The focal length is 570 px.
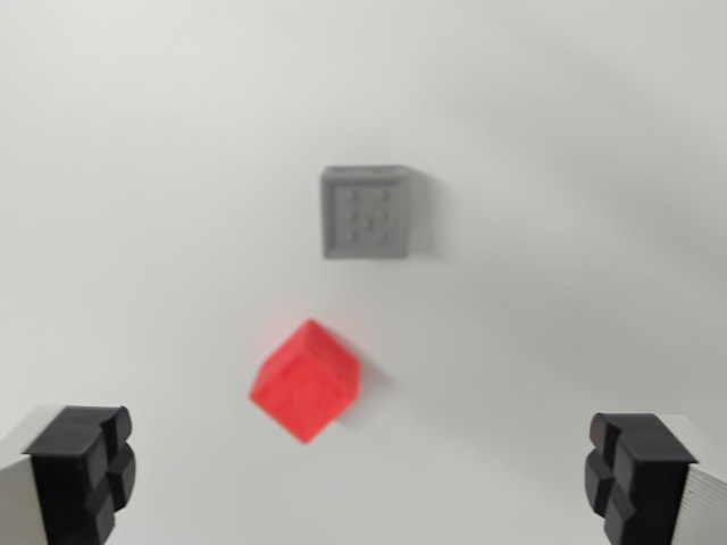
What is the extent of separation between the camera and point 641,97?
15.32 inches

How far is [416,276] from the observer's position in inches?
16.68

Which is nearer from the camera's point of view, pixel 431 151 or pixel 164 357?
pixel 431 151

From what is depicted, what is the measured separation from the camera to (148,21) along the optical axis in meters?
0.377

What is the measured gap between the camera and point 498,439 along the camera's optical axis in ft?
1.510

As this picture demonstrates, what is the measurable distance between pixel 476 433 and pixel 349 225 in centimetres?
20.9

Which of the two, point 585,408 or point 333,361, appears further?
point 585,408

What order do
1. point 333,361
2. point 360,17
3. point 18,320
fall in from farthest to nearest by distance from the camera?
1. point 18,320
2. point 333,361
3. point 360,17

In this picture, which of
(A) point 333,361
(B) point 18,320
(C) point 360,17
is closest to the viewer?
(C) point 360,17

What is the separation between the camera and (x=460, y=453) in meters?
0.464

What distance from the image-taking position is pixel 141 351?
0.440 m

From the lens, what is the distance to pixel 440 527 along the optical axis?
483 millimetres

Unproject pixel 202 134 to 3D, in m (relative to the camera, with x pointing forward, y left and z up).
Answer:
(0.396, 0.115, 0.096)

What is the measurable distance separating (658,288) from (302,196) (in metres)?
0.268

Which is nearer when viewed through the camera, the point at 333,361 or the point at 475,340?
the point at 333,361

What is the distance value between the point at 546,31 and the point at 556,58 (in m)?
0.018

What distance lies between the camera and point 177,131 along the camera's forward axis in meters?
0.395

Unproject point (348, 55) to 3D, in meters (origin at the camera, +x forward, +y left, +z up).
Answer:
(0.382, 0.015, 0.145)

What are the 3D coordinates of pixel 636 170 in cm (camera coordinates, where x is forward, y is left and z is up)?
(40.2, -18.4, 7.2)

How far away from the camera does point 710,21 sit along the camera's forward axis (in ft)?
1.233

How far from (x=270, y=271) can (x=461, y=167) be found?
15.7 centimetres

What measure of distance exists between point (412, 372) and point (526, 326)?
3.67 inches

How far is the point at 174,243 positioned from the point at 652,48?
13.87 inches
